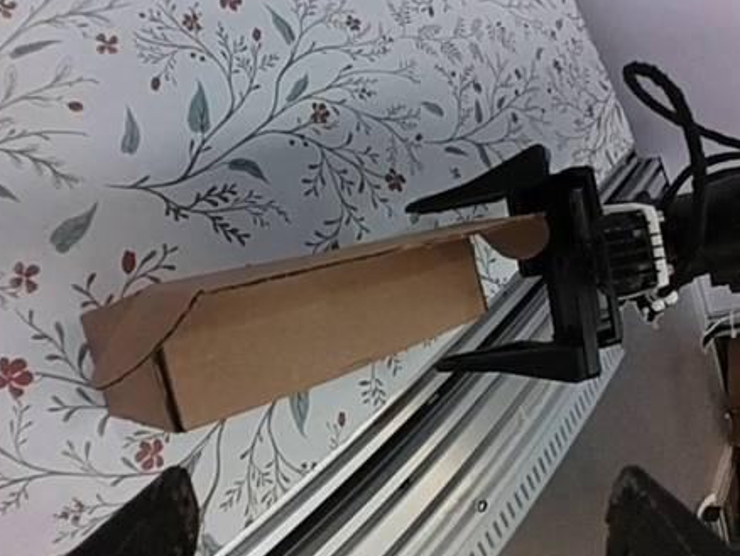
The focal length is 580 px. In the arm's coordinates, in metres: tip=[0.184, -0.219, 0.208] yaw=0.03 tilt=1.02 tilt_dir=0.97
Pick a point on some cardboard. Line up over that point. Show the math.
Cardboard: pixel (191, 352)
Going straight down, the gripper lands at: (97, 419)
Error right in the picture ≈ 0.009 m
Error up in the picture ≈ 0.032 m
Picture right, in the arm's axes = (cos(yaw), sin(yaw)) = (cos(0.03), sin(0.03)) = (1.000, 0.030)
Picture up, in the arm's axes = (-sin(yaw), cos(yaw)) = (-0.030, 1.000)
Move = error right × picture right + error up × picture up = 0.009 × (1.000, 0.030) + 0.032 × (-0.030, 1.000) = (0.008, 0.032) m
Target = tip + move = (0.184, -0.219) + (0.008, 0.032) = (0.192, -0.187) m
Length of the move = √(0.008² + 0.032²) = 0.033 m
Lined up before the move (within 0.02 m)? 0.033 ≥ 0.02, so no
